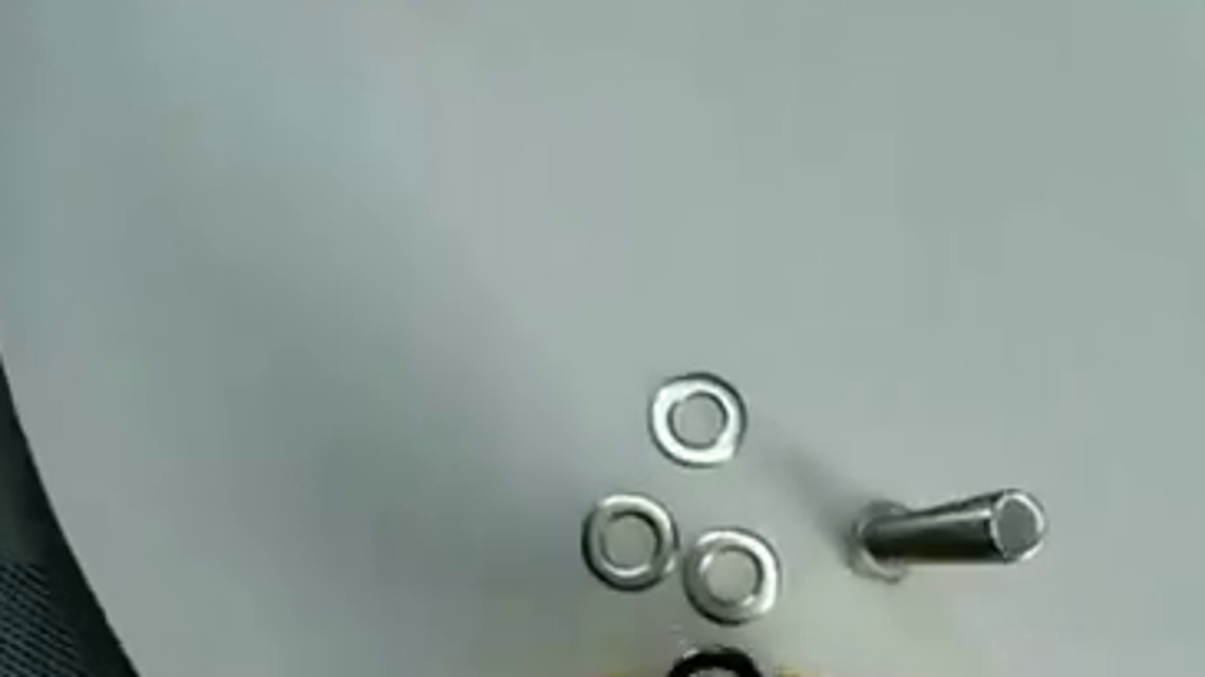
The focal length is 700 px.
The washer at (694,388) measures 19 mm across.
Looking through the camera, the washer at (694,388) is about 145 mm away.
